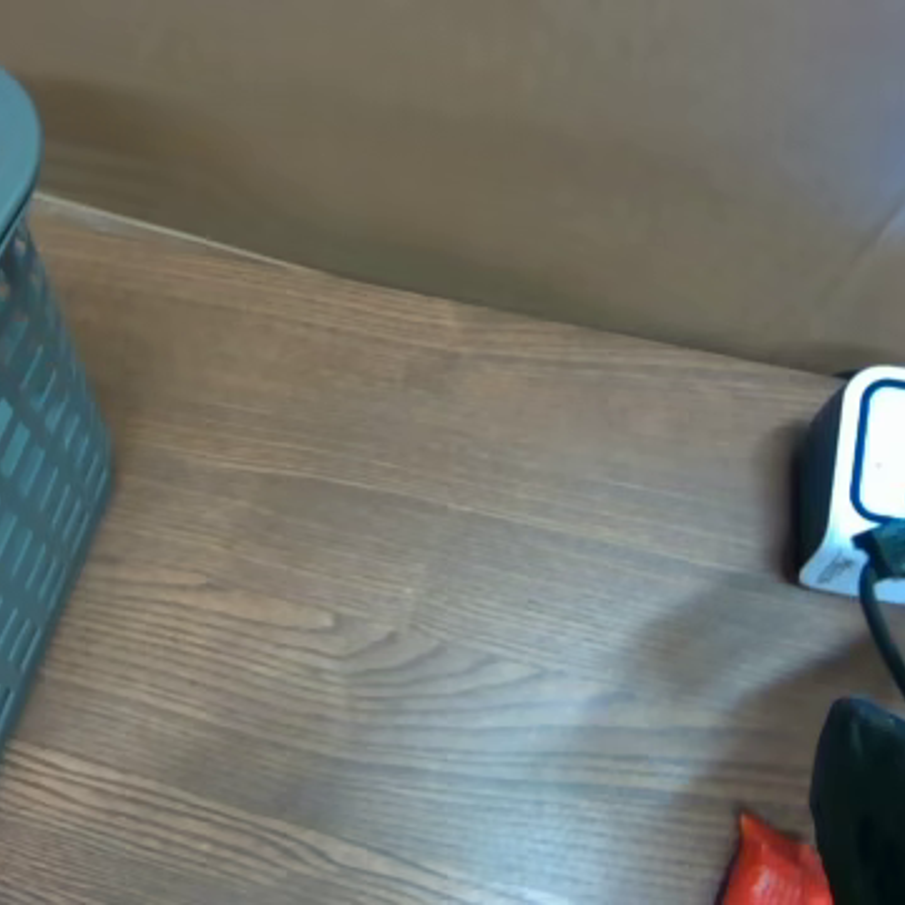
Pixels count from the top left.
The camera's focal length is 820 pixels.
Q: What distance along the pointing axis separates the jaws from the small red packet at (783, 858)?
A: Looks like 8.7 in.
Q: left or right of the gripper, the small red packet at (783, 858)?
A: Pretty sure it's right.
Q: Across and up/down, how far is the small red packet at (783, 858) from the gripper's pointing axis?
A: Shift 8.6 in to the right and 12.2 in down.
